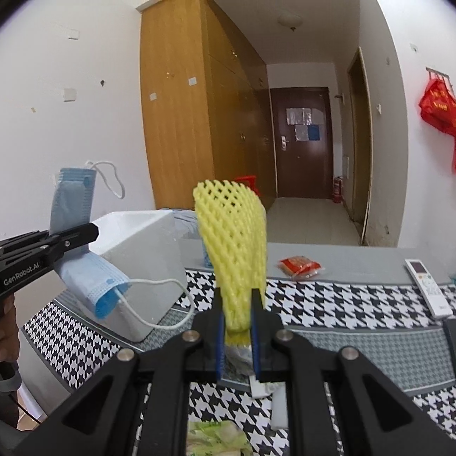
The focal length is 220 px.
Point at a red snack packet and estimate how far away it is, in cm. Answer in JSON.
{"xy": [299, 268], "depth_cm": 40.5}
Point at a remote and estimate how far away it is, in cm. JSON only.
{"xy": [416, 265], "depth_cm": 35.2}
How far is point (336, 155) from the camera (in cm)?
322.3
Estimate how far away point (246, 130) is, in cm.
207.2
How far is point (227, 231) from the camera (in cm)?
12.5
